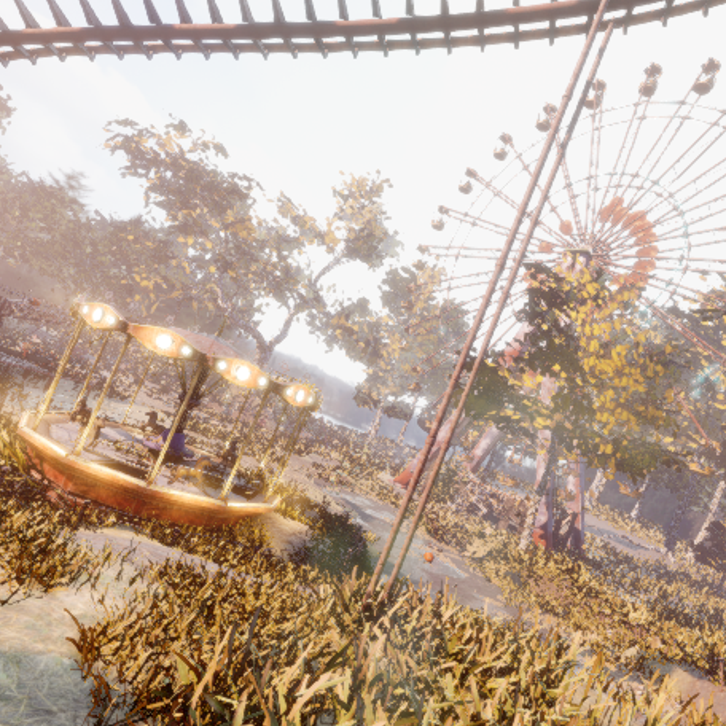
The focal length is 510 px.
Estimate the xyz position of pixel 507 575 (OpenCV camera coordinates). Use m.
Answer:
(8.14, 11.91, 27.16)

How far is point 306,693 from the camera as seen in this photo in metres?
5.17

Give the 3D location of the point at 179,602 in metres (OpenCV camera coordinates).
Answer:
(-2.84, 3.79, 8.09)

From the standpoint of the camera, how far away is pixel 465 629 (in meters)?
10.0

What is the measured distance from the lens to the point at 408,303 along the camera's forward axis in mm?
62031

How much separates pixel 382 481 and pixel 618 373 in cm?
2392

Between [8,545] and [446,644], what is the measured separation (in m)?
7.20

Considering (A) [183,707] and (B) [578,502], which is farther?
(B) [578,502]

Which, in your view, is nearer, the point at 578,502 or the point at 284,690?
the point at 284,690

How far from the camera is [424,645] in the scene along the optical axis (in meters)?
8.76

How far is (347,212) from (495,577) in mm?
56909

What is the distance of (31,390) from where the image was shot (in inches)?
1069

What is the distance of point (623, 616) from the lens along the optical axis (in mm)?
21144

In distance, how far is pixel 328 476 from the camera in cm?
3810

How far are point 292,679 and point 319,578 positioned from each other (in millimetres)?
6920

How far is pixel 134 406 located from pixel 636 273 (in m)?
43.5

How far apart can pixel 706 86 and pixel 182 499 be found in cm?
5812

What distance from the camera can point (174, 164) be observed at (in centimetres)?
5635

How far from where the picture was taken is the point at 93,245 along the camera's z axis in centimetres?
8450

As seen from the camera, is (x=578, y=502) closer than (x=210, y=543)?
No

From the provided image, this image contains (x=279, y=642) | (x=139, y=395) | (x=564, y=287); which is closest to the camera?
(x=279, y=642)

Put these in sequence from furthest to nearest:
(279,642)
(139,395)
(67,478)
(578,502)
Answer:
(578,502) → (139,395) → (67,478) → (279,642)

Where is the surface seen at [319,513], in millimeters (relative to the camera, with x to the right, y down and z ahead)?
(-1757, 6473, 21630)
